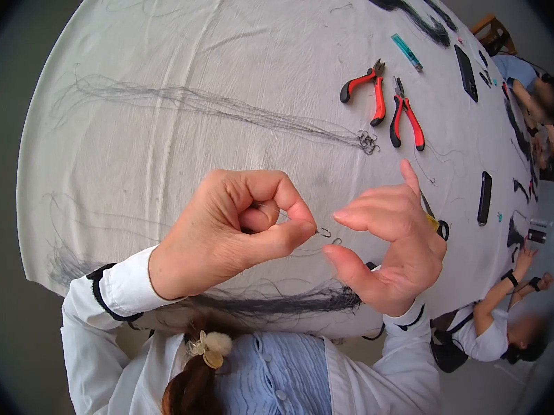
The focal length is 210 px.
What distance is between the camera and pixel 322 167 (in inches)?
9.92

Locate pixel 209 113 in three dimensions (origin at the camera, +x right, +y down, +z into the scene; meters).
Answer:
(-0.076, -0.107, 0.217)

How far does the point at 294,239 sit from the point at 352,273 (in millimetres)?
43

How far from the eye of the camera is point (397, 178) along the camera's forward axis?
0.910 feet

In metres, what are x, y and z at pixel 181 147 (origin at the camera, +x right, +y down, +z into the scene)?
(-0.107, -0.068, 0.216)

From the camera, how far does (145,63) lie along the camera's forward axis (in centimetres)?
18.7

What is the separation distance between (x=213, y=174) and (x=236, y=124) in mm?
127

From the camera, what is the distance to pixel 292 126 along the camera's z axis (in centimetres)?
23.8

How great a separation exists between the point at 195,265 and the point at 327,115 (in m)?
0.229

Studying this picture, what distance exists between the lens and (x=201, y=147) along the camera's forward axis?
22.2 centimetres

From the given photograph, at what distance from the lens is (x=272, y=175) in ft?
0.429

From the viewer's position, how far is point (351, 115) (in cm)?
25.1

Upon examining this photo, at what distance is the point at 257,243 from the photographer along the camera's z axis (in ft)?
0.367

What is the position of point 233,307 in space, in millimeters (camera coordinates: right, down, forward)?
(-57, 129, 250)

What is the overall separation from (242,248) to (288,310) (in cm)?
19.4

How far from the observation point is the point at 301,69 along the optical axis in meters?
0.230

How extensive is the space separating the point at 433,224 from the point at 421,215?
25.7cm
